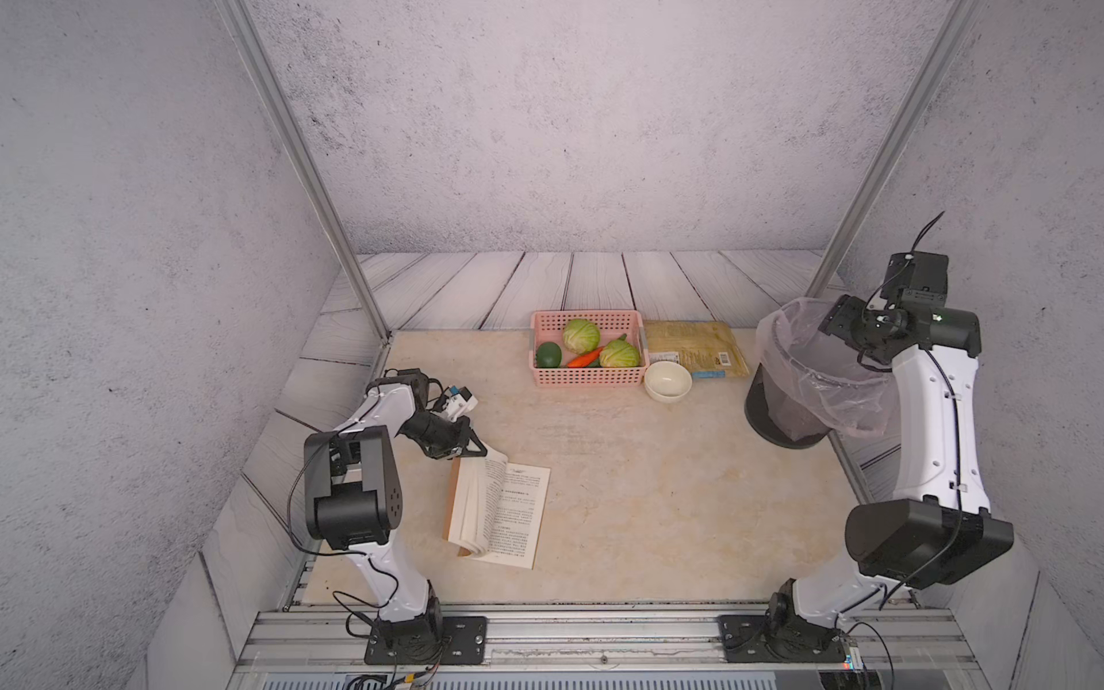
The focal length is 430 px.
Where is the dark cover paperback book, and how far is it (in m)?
(494, 503), 0.833 m
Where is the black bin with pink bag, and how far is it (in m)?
(808, 381), 0.797 m
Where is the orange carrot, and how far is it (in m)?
(582, 360), 1.141 m
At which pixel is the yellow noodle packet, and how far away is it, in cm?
(710, 349), 116.3 cm
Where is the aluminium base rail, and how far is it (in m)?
(913, 652), 0.728 m
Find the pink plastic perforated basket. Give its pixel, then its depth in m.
(545, 326), 1.210 m
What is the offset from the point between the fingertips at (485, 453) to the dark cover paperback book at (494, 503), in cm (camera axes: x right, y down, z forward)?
2.9, 8.2, -6.7
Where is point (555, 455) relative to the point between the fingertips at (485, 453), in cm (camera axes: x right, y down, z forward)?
14.2, 2.2, 8.5
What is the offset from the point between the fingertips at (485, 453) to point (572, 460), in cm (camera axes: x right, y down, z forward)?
18.2, 3.1, 7.5
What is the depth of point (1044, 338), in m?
0.612
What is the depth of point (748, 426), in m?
1.032
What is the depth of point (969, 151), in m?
0.726
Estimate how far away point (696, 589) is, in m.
0.803
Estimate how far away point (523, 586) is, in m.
0.808
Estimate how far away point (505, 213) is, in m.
1.003
